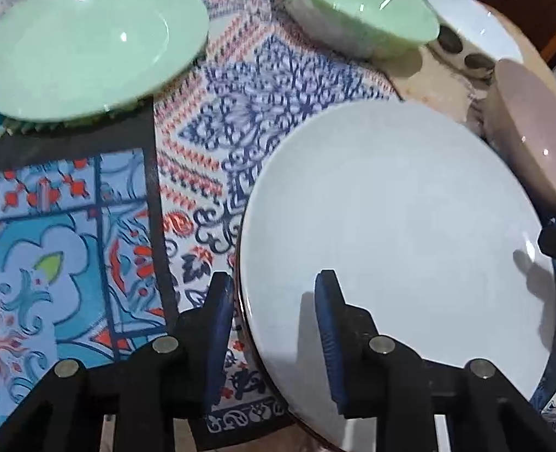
Query: How far into the scene is the surface at (279, 108), counting from the camera? A rough figure will do. Don't use digits.
Result: one hundred eighty-eight millimetres
Query: The surface at (252, 418) and the surface at (182, 362): which of them is farther from the lens?
Result: the surface at (252, 418)
Query: Which has the larger distance to the camera, the surface at (327, 436) or the surface at (375, 102)?
Result: the surface at (375, 102)
Query: How far off is the surface at (49, 342) from whoever took this picture? A rough figure will do. Don't use digits.
Result: one hundred twenty-seven millimetres
Query: Please report the distance between the lens and the surface at (319, 256). A rough figure will do. Don't use digits.
Result: one hundred forty-three millimetres
Query: What's the 3D distance the surface at (49, 342) to the surface at (182, 362)? A rough figure will do. Don't use digits.
Result: ninety-nine millimetres
